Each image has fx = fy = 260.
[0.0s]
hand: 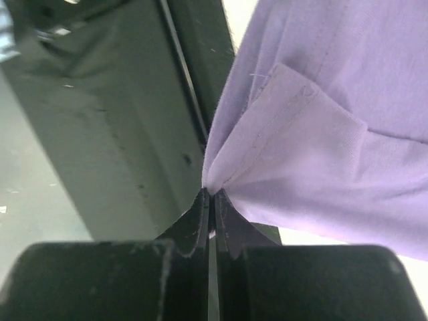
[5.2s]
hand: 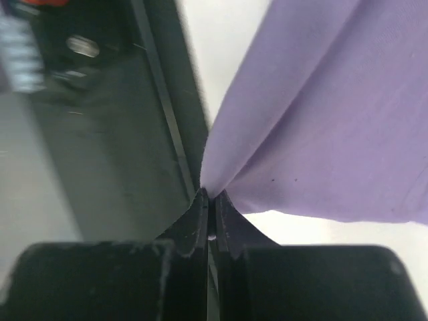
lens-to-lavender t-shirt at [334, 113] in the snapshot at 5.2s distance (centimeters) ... 19.0
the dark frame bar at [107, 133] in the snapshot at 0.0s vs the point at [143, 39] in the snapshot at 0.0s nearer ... point at [143, 39] in the snapshot at 0.0s
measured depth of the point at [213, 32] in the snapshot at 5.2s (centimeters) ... 20.7
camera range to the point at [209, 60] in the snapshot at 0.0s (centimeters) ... 16.3
